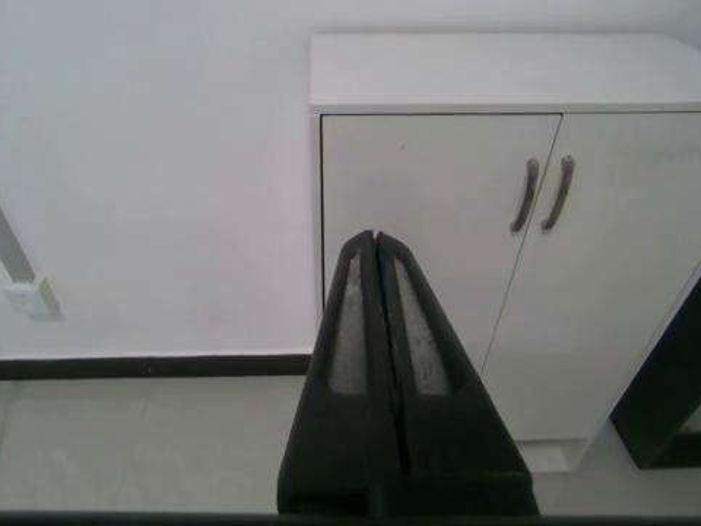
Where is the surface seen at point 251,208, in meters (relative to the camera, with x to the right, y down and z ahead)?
(-0.177, -0.097, 0.855)

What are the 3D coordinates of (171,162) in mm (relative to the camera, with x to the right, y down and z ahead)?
(-297, -165, 788)

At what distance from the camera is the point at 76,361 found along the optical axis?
1.070m

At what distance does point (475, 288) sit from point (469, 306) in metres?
0.032

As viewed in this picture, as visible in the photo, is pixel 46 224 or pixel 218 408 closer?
pixel 46 224

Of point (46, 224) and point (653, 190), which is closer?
point (653, 190)

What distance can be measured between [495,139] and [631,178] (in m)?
0.175

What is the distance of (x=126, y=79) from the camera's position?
0.700m

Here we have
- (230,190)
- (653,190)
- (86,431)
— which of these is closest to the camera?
(653,190)

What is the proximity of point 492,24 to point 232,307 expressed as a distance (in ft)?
2.308

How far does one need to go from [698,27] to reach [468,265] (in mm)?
523

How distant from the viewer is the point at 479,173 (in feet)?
1.704

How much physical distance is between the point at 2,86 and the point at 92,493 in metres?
0.758

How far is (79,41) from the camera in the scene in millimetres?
663

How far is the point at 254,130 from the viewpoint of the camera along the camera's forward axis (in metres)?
0.766

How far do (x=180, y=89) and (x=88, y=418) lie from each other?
764 mm

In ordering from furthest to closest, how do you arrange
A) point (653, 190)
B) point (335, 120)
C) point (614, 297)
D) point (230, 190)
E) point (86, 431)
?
point (86, 431) > point (230, 190) > point (614, 297) > point (653, 190) > point (335, 120)

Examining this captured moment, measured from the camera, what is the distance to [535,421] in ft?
2.837

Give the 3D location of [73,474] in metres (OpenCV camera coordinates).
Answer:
(-0.569, 0.434, 0.957)

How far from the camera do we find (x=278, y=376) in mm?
1138

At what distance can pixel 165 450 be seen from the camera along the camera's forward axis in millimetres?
998

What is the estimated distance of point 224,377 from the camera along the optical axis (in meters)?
1.128

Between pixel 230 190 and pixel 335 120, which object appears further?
pixel 230 190
